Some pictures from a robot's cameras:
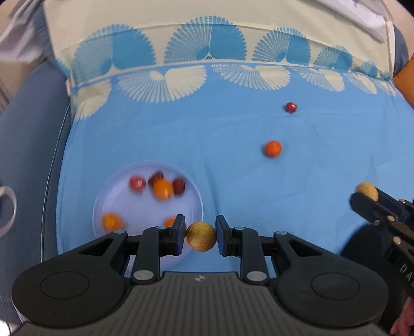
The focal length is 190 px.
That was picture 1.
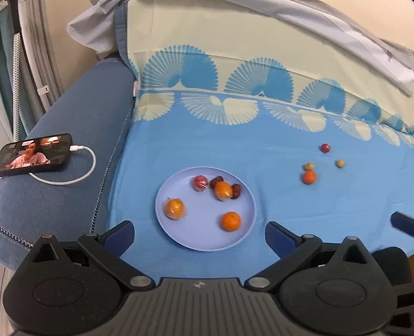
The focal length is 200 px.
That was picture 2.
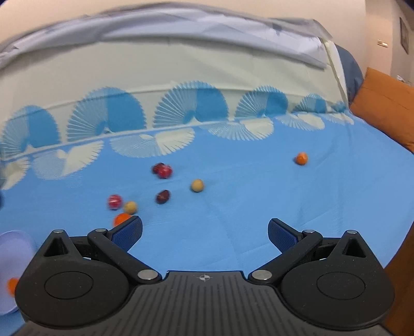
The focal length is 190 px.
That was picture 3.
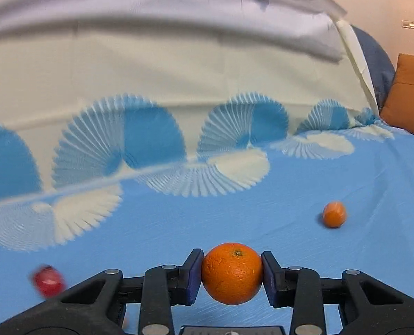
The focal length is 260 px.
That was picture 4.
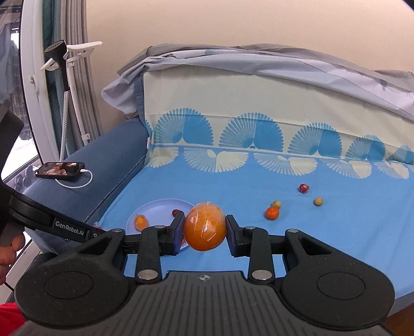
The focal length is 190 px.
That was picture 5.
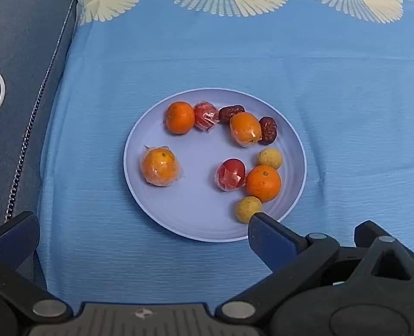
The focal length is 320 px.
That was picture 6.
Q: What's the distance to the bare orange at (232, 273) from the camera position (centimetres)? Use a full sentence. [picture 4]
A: Relative to the camera, the bare orange at (232, 273) sits at a depth of 12cm.
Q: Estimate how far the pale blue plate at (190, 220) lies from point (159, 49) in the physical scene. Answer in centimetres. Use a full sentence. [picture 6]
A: Measured point to point, point (159, 49) and the pale blue plate at (190, 220) are 29cm apart.
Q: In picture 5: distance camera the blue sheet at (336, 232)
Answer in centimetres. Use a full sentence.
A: The blue sheet at (336, 232) lies at roughly 42cm from the camera.
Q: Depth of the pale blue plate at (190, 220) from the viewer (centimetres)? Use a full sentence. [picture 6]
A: From the lens, the pale blue plate at (190, 220) is about 33cm away.
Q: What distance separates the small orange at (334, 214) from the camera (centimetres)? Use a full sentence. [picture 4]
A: The camera depth at the small orange at (334, 214) is 31cm.
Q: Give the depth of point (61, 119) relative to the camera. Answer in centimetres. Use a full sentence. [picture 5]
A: The distance between the lens and point (61, 119) is 81cm.
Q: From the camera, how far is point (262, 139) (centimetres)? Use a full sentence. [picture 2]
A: From the lens, point (262, 139) is about 59cm away.
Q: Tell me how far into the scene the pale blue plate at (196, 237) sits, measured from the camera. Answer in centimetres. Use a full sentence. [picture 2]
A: From where the picture was taken, the pale blue plate at (196, 237) is about 37cm away.
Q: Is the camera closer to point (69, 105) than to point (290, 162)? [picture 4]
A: Yes.
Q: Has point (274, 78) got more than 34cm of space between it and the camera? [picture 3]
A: Yes.
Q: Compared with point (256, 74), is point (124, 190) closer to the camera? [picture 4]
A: Yes.
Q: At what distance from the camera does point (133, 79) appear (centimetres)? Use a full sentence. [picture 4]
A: The camera depth at point (133, 79) is 48cm.
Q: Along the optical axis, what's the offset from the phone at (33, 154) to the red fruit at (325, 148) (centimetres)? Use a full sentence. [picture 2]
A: Taking the phone at (33, 154) as the reference, the red fruit at (325, 148) is farther away by 33cm.
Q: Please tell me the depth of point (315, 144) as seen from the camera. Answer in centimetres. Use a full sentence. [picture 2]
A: Point (315, 144) is at a depth of 60cm.
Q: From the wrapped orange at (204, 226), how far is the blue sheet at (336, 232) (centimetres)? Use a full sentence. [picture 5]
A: A string stretched from the wrapped orange at (204, 226) to the blue sheet at (336, 232) would measure 48cm.
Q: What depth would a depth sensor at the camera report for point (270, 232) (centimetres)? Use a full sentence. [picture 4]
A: The distance from the camera to point (270, 232) is 31cm.
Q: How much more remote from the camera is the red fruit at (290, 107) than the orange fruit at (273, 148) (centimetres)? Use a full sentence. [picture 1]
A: Along the optical axis, the red fruit at (290, 107) lies beyond the orange fruit at (273, 148) by 7cm.
